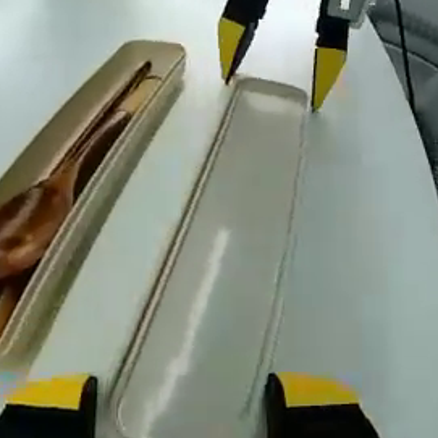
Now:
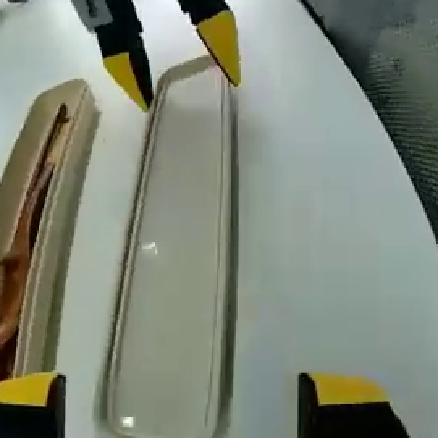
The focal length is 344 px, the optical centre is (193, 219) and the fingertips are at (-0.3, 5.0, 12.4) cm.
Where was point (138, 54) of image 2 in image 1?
[247, 36]
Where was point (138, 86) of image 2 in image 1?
[229, 68]
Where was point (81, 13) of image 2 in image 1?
out of view
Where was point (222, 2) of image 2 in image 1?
[345, 43]
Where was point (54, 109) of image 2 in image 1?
[138, 61]
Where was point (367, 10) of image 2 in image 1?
out of view
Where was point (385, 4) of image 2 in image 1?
out of view
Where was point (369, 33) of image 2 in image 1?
out of view
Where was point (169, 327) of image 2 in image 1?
[208, 326]
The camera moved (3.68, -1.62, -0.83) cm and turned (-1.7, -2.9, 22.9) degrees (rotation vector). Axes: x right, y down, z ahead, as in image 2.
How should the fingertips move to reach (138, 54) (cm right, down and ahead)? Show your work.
In image 1: (247, 36)
Lens distortion: too large to triangulate
Depth by eye ~ 20.5 cm
Right of the camera ~ -3.6 cm
Down from the camera ~ -10.9 cm
Offset = (right, down, depth) - fingertips = (-3.6, -10.9, 20.5) - (-0.3, 5.0, 12.4) = (-3.3, -15.9, 8.1) cm
Between the fingers? no
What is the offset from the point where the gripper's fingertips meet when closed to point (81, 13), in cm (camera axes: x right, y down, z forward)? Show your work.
In image 1: out of view, so can't triangulate
Depth by eye ~ 18.6 cm
Right of the camera ~ -7.2 cm
Down from the camera ~ -13.4 cm
Offset = (right, down, depth) - fingertips = (-7.2, -13.4, 18.6) - (-0.3, 5.0, 12.4) = (-6.9, -18.4, 6.2) cm
Between the fingers? no
